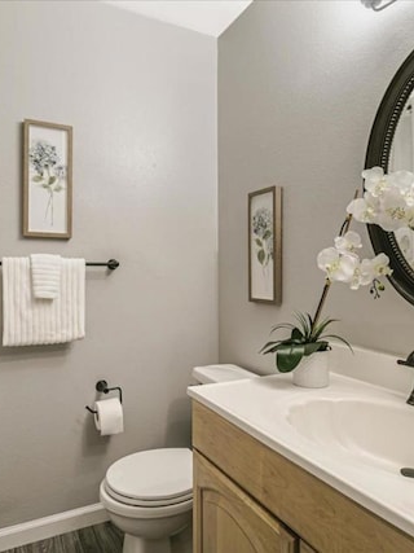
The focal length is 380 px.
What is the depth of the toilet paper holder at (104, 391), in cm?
184.9
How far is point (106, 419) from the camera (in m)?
1.751
